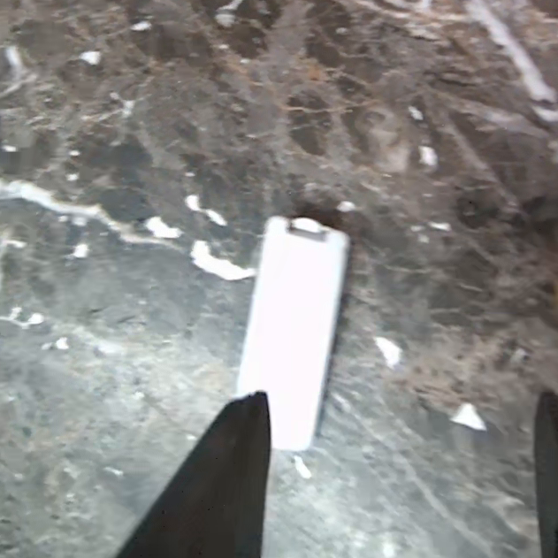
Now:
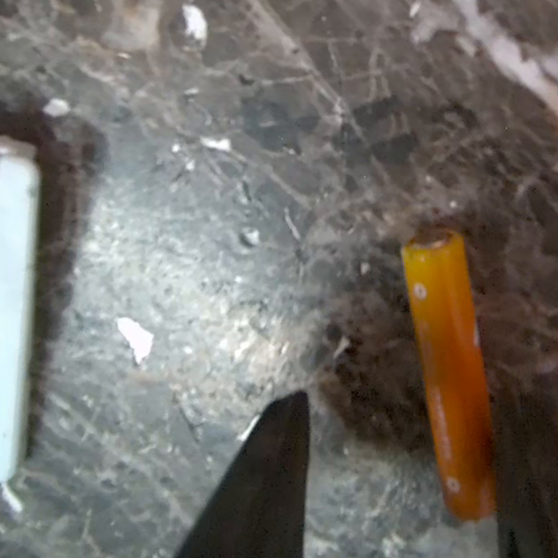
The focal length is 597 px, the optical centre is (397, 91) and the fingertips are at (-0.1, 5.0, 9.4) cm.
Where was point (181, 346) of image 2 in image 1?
[417, 355]
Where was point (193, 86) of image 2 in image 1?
[426, 192]
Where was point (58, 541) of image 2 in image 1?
[332, 500]
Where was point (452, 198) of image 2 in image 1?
out of view
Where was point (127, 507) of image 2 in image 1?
[379, 472]
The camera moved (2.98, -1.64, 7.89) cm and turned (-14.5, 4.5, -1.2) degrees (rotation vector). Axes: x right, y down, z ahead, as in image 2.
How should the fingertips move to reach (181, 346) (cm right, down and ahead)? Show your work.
In image 1: (417, 355)
Lens distortion: small
Corrected for the turn = (417, 355) rotated by (14.5, -4.5, 1.2) degrees = (366, 189)
Parallax in x = 366 − 181 = 185 px
Pixels from centre = 366 − 397 = -31 px
Depth = (focal length × move right − pixels from centre × move ahead) / parallax = (597 × 2.98 − (-31) × 7.89) / 185 = (1779.06 − (-244.59)) / 185 = 2023.65 / 185 = 10.9 cm
Right of the camera ≈ -3.9 cm
Down from the camera ≈ 4.3 cm
Offset = (right, down, depth) − fingertips = (-3.9, 4.3, 10.9) − (-0.1, 5.0, 9.4) = (-3.8, -0.7, 1.5) cm
Between the fingers? no
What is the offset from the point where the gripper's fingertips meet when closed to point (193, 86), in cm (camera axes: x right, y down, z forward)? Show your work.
In image 1: (426, 192)
Lens distortion: small
Corrected for the turn = (426, 192) rotated by (14.5, -4.5, 1.2) degrees = (378, 40)
Parallax in x = 378 − 193 = 185 px
Pixels from centre = 378 − 397 = -19 px
Depth = (focal length × move right − pixels from centre × move ahead) / parallax = (597 × 2.98 − (-19) × 7.89) / 185 = (1779.06 − (-149.91)) / 185 = 1928.97 / 185 = 10.4 cm
Right of the camera = (x − centre x) × depth / focal length = (193 − 397) × 10.4 / 597 = -3.6 cm
Down from the camera = (y − centre y) × depth / focal length = (86 − 91) × 10.4 / 597 = -0.1 cm
Offset = (right, down, depth) − fingertips = (-3.6, -0.1, 10.4) − (-0.1, 5.0, 9.4) = (-3.5, -5.1, 1.0) cm
Between the fingers? no
